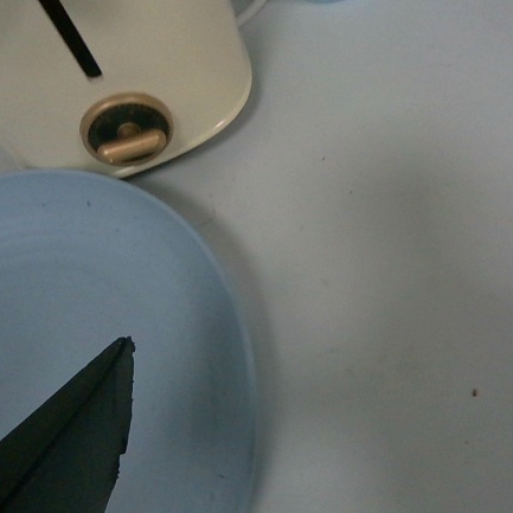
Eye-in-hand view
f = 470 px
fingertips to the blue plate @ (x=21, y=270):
0.178 meters.
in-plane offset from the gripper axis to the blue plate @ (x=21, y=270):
Left 0.127 meters, then down 0.058 meters.
